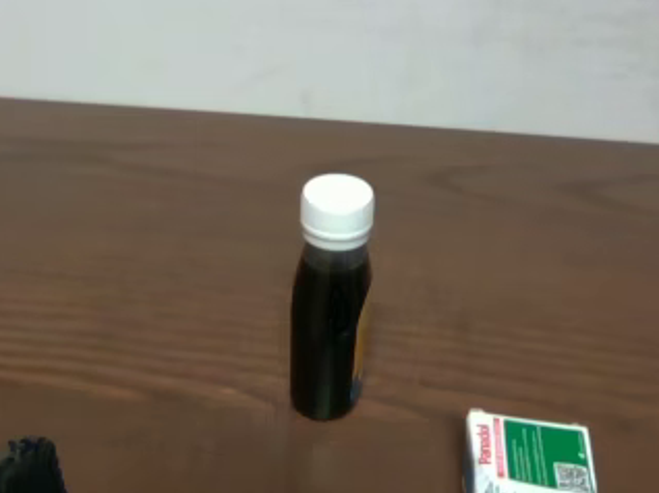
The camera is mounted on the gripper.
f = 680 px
[request] What distance is the white cap seen at <336, 193> from the camera at? I need it in centimetres.
[reply] 27.1 centimetres
[request] Tell me how wide the white cap seen at <336, 193> is. I need it in centimetres.
[reply] 2.8 centimetres
[request] Compared to 2 centimetres, is the small dark bottle seen at <328, 328> wider? (yes/no)
[reply] yes
[request] How far is the small dark bottle seen at <328, 328> away from the white cap seen at <336, 193>? I need it in centimetres.
[reply] 5.9 centimetres
